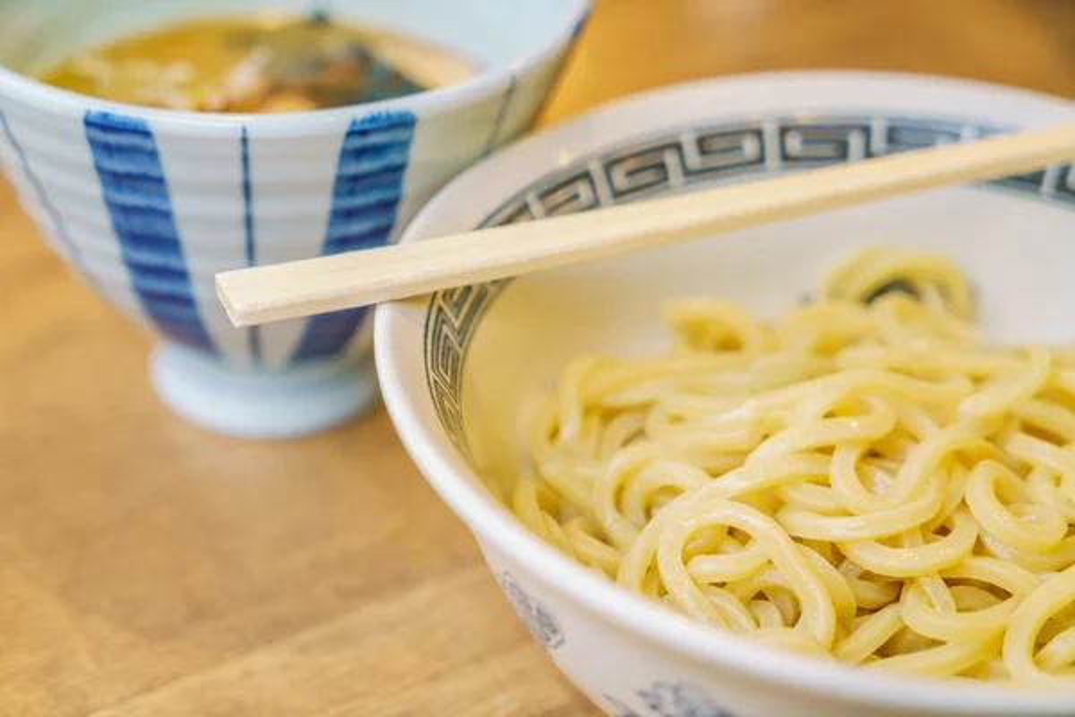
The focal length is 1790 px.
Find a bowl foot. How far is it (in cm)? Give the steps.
Pixel: (260, 395)
Edges: (153, 386), (373, 402)
Apparent size = sqrt((373 - 153)^2 + (402 - 386)^2) = 221 px
Real size ≈ 5.6 cm
Distance = focal length * real size / apparent size = 1790 * 5.6 / 221 = 45.4 cm
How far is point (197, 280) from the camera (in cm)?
41.1
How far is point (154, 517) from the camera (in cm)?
42.6
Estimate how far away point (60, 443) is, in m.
0.445
